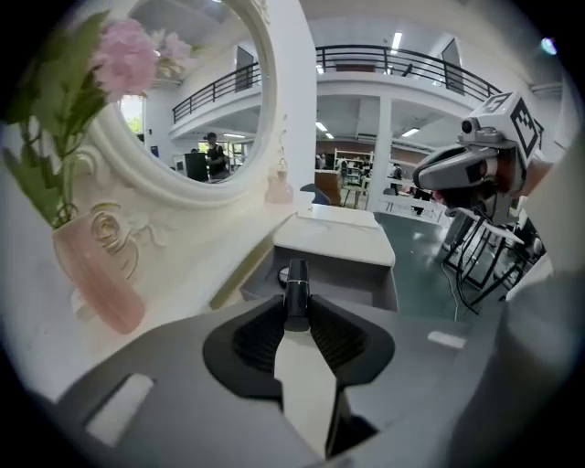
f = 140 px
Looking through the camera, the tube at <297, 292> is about 10.4 cm away.
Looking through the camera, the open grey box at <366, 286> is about 25.3 cm away.
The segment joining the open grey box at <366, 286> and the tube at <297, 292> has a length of 21.7 cm.
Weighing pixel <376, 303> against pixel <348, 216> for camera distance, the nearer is pixel <376, 303>.
